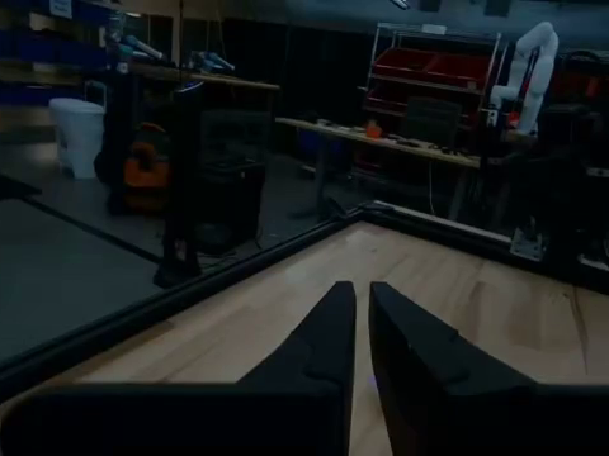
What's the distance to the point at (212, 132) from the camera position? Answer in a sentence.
From the lens, the point at (212, 132) is about 279.0 cm away.
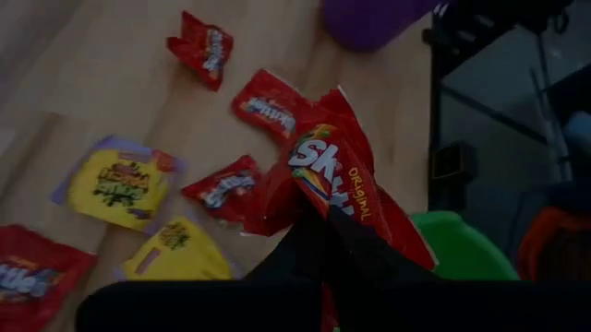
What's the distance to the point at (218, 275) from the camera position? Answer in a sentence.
From the lens, the point at (218, 275) is about 25.7 cm away.
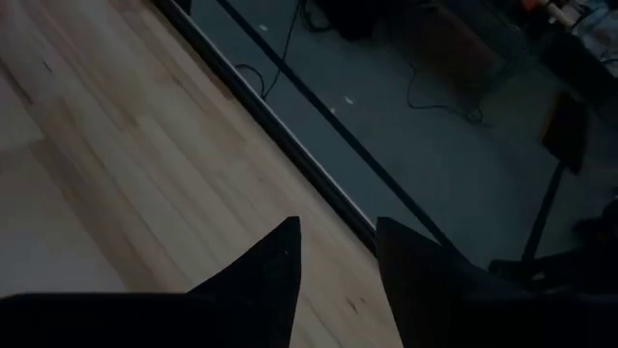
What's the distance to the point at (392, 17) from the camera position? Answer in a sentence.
From the lens, the point at (392, 17) is about 267.2 cm away.
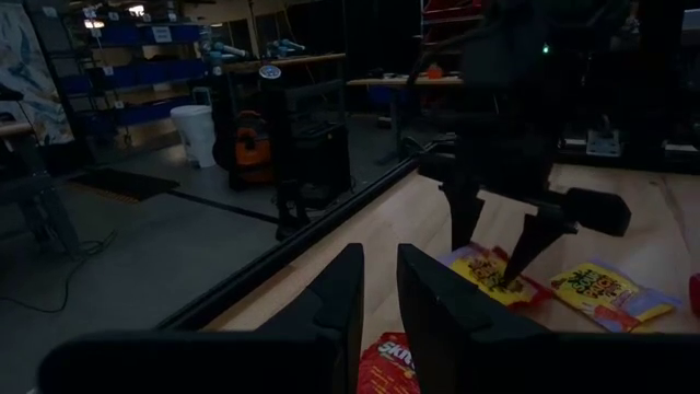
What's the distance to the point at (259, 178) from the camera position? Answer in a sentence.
From the lens, the point at (259, 178) is about 311.0 cm away.
